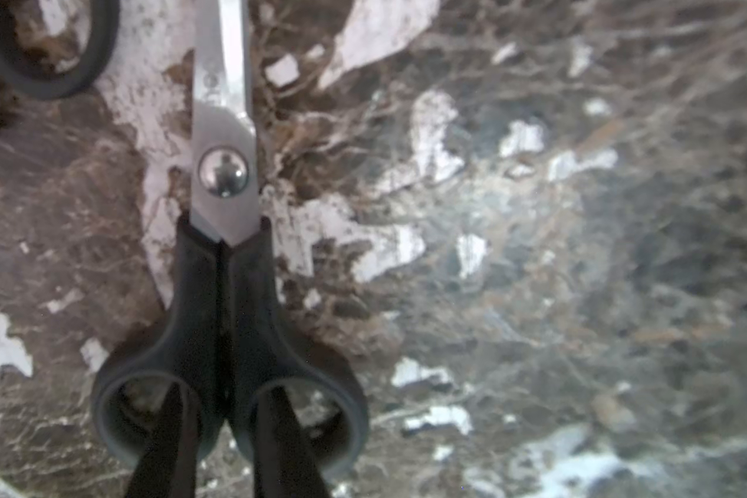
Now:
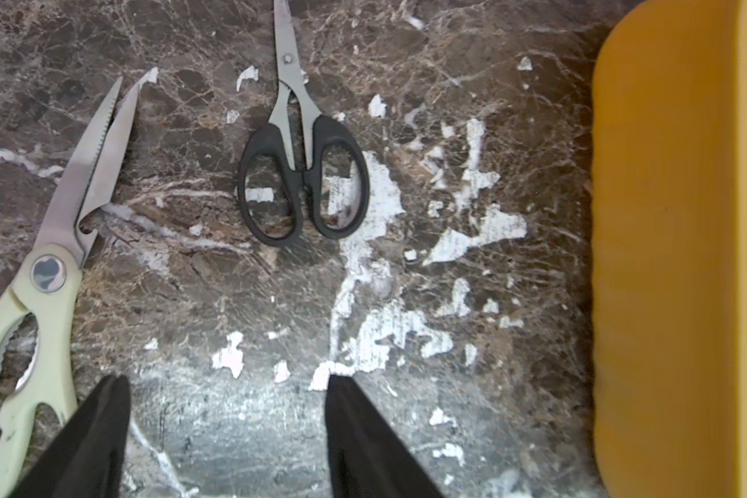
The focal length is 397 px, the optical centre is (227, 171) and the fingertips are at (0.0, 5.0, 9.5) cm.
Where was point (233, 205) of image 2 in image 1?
out of view
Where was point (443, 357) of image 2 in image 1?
[404, 273]
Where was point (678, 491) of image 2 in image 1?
out of view
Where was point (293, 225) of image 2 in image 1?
out of view
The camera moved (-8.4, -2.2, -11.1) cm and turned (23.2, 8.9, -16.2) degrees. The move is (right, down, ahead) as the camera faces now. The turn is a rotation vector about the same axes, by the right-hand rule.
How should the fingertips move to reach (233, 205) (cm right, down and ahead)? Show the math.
Match in image 1: out of view, so can't triangulate
Depth by eye: about 18.1 cm
Right of the camera: about 0.3 cm
Down from the camera: about 1.4 cm
From the fingertips = (right, down, depth) - fingertips = (0.3, 1.4, 18.1) - (0.0, 5.0, 9.5) = (0.3, -3.6, 8.6) cm
If I closed now, would that point be between the fingertips? no
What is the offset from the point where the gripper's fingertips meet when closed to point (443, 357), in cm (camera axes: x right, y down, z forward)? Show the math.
Match in image 1: (404, 273)
Lens distortion: small
Without the rotation = (404, 273) rotated by (-23.2, -8.9, 16.2) degrees = (301, 512)
Disparity in y = 512 - 357 = 155 px
Pixels from centre = 512 - 171 = 341 px
Depth = (focal length * move down - pixels from centre * move ahead) / disparity = (397 * (-2.2) - 341 * (-11.1)) / 155 = (-873.4 - (-3785.1)) / 155 = 2911.7 / 155 = 18.8 cm
Right of the camera: about 10.3 cm
Down from the camera: about 8.3 cm
From the fingertips = (right, down, depth) - fingertips = (10.3, 8.3, 18.8) - (0.0, 5.0, 9.5) = (10.3, 3.3, 9.3) cm
If I closed now, would that point be between the fingertips? no
